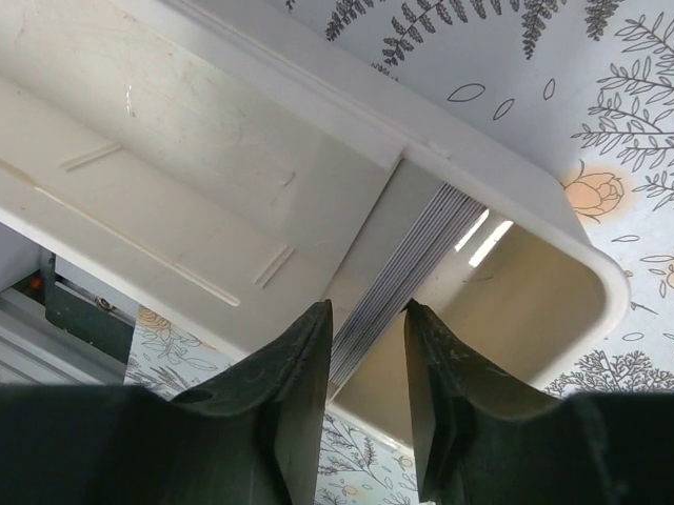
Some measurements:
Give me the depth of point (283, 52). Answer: The depth is 4.6 inches.
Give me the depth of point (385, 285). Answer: The depth is 5.0 inches.
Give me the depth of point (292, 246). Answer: The depth is 7.6 inches.
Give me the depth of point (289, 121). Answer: The depth is 6.6 inches.
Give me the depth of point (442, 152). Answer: The depth is 4.2 inches.
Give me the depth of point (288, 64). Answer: The depth is 4.3 inches.
